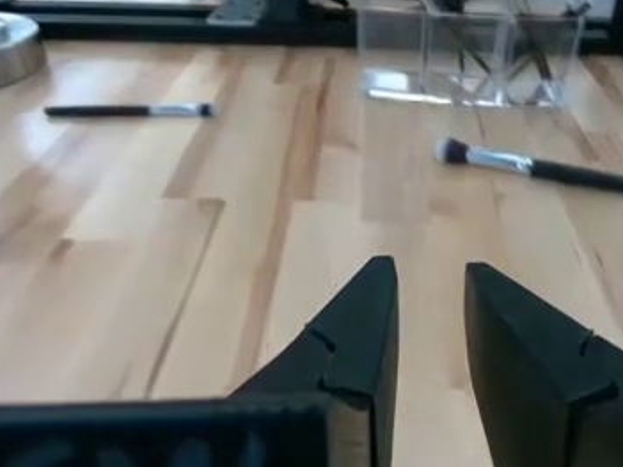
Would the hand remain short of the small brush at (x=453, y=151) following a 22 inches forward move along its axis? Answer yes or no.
No

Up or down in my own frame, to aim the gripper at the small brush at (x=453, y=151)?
Down

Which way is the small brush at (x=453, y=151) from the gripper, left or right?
right

